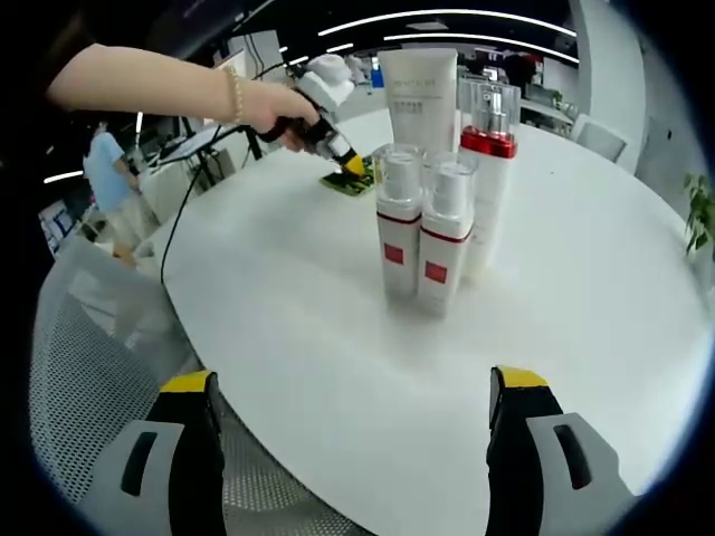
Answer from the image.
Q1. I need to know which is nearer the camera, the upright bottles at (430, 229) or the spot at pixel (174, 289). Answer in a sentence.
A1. For the upright bottles at (430, 229) versus the spot at pixel (174, 289), closer to the camera is the upright bottles at (430, 229).

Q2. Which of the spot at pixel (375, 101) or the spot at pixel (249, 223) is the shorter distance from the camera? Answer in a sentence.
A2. Of the spot at pixel (249, 223) and the spot at pixel (375, 101), the one nearer the lens is the spot at pixel (249, 223).

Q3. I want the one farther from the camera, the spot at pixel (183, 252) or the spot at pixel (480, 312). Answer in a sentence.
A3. Ranking the spot at pixel (183, 252) and the spot at pixel (480, 312) by depth, the farther comes out as the spot at pixel (183, 252).

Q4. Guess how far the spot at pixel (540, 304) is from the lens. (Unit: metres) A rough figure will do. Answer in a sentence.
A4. The spot at pixel (540, 304) is at a depth of 0.17 m.

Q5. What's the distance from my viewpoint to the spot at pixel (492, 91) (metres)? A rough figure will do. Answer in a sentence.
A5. The camera sees the spot at pixel (492, 91) at a depth of 0.09 m.

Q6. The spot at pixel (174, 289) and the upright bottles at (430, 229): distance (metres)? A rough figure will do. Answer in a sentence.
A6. The vector from the spot at pixel (174, 289) to the upright bottles at (430, 229) has a length of 0.33 m.

